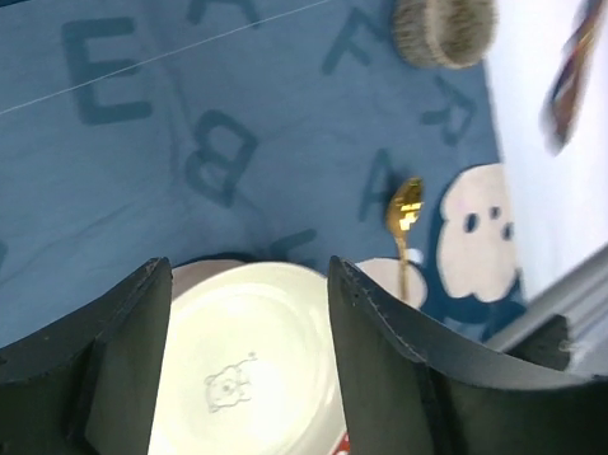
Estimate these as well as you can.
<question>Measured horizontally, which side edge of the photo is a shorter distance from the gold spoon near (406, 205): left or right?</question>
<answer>Right.</answer>
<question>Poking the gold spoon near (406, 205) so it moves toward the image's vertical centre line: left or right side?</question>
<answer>Right.</answer>
